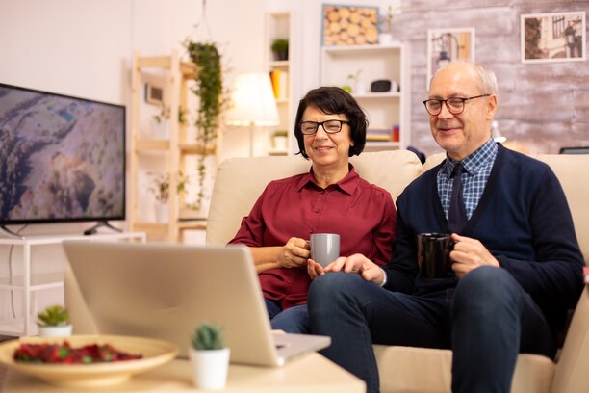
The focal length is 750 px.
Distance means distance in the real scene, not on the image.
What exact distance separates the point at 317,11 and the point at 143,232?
10.4 feet

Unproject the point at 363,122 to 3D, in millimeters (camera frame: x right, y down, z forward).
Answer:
(215, -230, 2330)

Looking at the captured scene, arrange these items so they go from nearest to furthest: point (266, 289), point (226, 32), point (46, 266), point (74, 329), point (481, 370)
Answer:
point (481, 370), point (74, 329), point (266, 289), point (46, 266), point (226, 32)

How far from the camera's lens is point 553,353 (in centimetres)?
171

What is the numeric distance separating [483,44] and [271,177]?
4.25 m

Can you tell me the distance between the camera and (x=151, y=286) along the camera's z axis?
1276mm

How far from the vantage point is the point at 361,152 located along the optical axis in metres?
2.42

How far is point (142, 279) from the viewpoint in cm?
127

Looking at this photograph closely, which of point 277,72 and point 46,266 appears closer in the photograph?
point 46,266

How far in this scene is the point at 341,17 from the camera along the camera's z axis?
651 cm

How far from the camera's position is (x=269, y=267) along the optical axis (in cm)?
215

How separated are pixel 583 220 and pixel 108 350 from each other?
137 centimetres

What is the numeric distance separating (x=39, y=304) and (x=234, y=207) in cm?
197

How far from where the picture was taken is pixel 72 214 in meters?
3.98

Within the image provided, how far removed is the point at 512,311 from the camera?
150cm

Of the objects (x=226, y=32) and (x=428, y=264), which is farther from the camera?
(x=226, y=32)

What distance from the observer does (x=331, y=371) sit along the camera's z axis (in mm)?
1205

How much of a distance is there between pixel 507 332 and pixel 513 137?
4.90m

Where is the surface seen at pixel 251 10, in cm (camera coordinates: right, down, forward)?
(-36, -159, 634)

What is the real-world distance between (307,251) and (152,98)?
309cm

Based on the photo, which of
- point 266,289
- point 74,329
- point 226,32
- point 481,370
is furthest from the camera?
point 226,32

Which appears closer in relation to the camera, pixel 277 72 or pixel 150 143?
pixel 150 143

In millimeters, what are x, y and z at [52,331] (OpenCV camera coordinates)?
(-420, 235, 1293)
